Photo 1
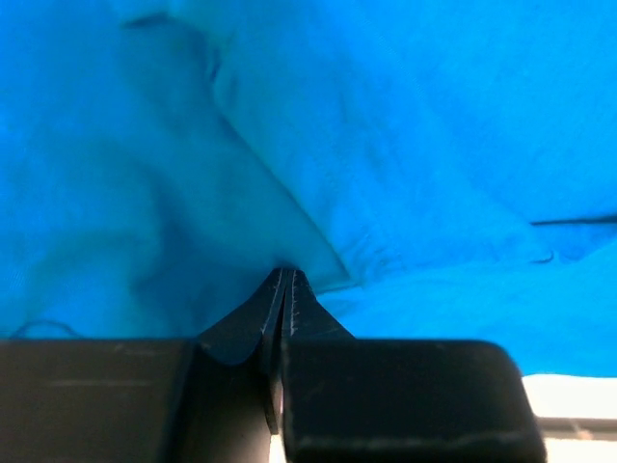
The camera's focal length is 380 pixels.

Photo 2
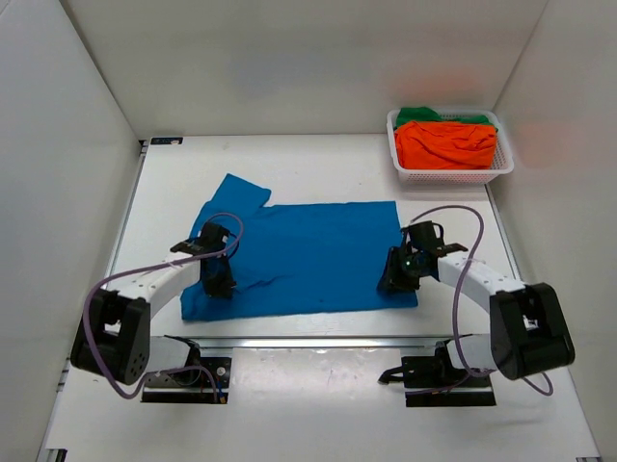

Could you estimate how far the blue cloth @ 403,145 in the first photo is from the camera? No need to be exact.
120 mm
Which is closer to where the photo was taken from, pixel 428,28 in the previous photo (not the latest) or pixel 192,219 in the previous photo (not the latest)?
pixel 428,28 in the previous photo (not the latest)
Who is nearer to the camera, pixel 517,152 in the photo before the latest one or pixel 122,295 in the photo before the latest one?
pixel 517,152 in the photo before the latest one
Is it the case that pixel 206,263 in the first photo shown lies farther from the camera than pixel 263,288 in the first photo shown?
yes
